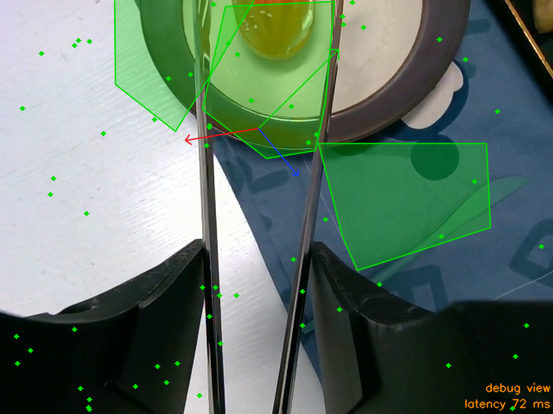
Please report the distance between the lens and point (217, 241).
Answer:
approximately 247 mm
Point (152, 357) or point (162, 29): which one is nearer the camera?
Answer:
point (152, 357)
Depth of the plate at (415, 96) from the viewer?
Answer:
approximately 221 mm
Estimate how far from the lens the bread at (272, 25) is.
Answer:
approximately 219 mm
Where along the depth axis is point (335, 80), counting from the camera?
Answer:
approximately 241 mm
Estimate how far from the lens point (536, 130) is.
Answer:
approximately 235 mm
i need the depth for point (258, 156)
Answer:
approximately 251 mm
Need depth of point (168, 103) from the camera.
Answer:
approximately 263 mm
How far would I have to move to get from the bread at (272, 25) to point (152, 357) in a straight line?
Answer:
approximately 210 mm
